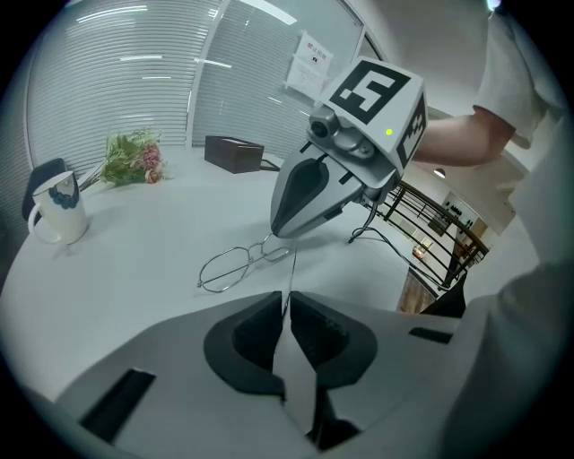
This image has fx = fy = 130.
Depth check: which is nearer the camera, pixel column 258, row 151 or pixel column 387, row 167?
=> pixel column 387, row 167
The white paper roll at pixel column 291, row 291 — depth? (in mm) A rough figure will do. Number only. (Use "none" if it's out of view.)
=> none
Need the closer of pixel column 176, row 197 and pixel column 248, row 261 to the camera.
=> pixel column 248, row 261
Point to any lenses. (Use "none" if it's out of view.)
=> column 236, row 264
